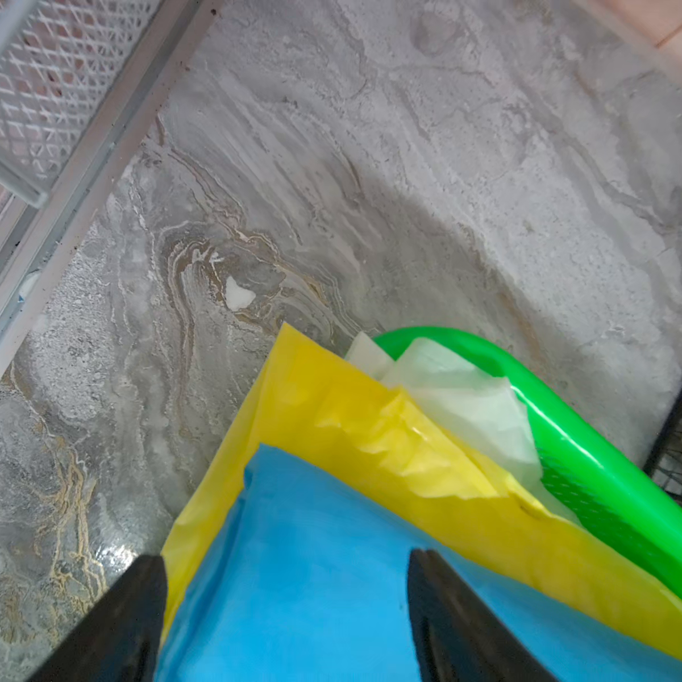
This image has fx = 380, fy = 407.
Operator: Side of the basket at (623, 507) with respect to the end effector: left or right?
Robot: Confirmed: right.
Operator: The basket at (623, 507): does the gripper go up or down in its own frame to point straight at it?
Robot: Go down.
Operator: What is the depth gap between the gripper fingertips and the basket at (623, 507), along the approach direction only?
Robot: Roughly 2.8 in ahead of the tips.
